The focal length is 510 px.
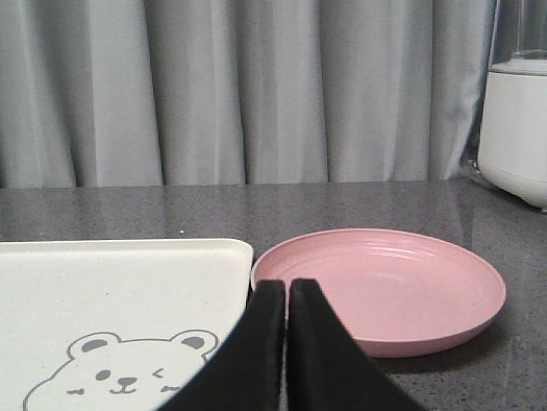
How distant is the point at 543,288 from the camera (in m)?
0.45

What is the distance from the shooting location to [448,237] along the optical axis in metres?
0.57

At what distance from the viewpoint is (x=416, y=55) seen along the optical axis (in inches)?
29.29

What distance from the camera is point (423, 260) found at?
0.47 metres

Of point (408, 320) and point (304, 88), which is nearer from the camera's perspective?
point (408, 320)

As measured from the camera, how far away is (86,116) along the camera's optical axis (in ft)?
2.58

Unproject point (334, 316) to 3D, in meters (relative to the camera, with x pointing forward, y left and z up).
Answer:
(0.098, -0.012, -0.021)

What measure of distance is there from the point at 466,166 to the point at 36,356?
2.100 feet

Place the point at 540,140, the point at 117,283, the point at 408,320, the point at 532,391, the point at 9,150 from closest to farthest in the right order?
the point at 532,391 < the point at 408,320 < the point at 117,283 < the point at 540,140 < the point at 9,150

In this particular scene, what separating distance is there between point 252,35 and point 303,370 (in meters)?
0.72

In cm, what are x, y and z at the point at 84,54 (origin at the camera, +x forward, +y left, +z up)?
(75.5, 27.5, 22.0)

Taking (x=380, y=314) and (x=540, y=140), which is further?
(x=540, y=140)

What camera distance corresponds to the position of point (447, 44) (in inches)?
29.66

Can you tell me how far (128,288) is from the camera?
46.1 cm

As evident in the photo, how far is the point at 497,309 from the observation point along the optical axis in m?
0.36

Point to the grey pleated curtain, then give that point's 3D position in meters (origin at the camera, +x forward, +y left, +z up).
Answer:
(216, 69), at (0.748, 0.084, 0.199)

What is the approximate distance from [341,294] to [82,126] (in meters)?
0.54

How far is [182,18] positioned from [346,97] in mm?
268
